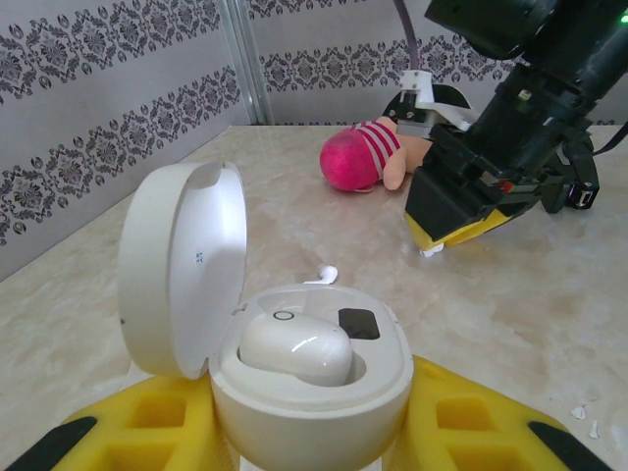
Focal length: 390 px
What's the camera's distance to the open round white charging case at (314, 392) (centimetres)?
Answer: 6.2
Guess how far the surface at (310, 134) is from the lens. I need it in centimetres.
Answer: 63.9
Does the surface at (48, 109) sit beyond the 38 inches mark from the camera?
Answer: no
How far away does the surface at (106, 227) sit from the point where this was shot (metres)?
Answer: 0.507
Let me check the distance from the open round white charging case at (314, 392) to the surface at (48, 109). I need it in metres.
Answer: 0.549
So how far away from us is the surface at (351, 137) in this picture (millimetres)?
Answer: 428
